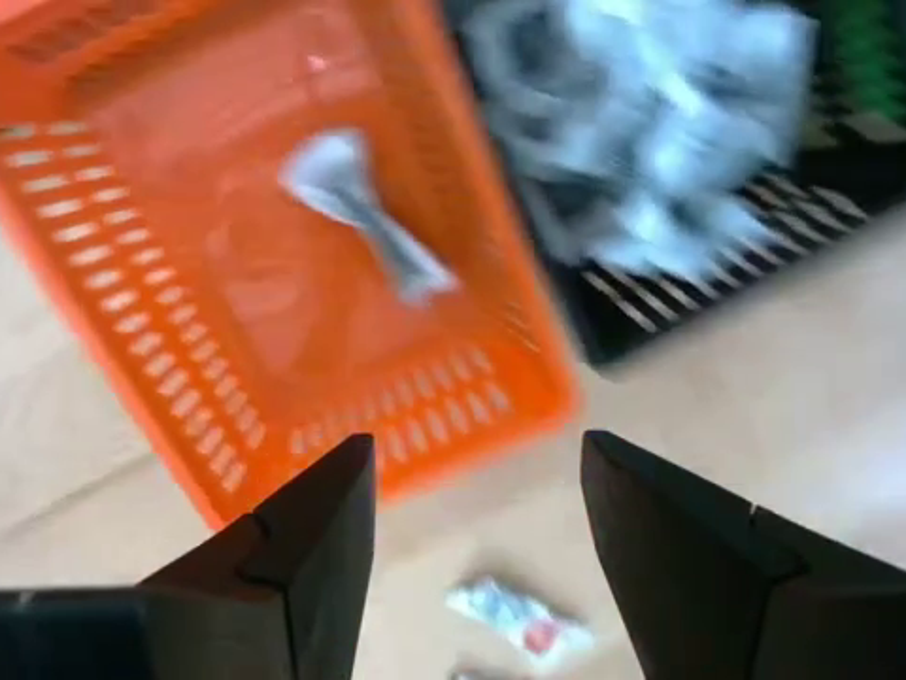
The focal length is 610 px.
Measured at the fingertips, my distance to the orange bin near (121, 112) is 155 millimetres.
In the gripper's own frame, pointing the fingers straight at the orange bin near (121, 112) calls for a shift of 101 millimetres to the left and 59 millimetres up.
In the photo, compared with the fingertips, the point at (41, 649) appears lower.
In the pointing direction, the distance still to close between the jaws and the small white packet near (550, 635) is 114 millimetres.
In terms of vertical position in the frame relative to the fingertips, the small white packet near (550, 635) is further down.
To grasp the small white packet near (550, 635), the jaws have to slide right.
